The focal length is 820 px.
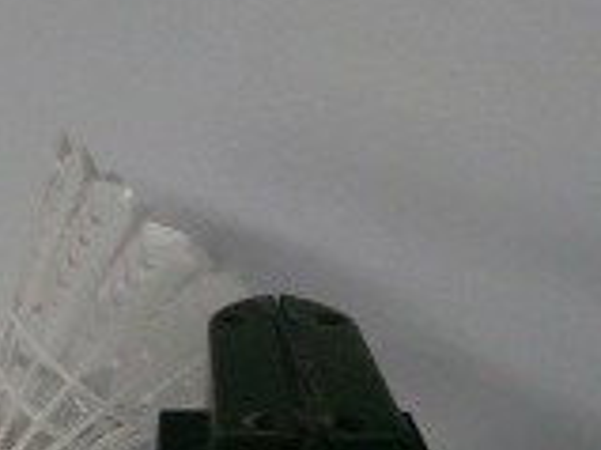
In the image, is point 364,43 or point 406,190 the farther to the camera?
point 364,43

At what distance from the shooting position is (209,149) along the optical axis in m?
0.215

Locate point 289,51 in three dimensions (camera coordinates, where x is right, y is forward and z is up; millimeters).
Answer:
(-4, 232, 47)

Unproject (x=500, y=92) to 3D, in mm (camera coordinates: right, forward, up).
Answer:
(46, 206, 31)

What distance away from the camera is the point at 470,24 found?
222 millimetres

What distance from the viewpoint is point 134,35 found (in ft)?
0.826

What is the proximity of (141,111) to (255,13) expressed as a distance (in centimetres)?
4.5

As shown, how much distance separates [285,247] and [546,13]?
9.0cm

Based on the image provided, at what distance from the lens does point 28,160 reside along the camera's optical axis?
9.02 inches

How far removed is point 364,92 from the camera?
21.5cm

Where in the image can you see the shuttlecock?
(51, 376)

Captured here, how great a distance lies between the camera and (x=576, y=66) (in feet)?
0.675

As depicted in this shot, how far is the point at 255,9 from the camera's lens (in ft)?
0.805

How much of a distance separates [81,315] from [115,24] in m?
0.137

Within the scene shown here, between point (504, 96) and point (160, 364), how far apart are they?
4.30 inches

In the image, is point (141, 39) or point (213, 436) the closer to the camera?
point (213, 436)

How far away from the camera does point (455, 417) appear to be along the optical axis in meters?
0.158

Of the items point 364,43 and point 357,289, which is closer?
point 357,289
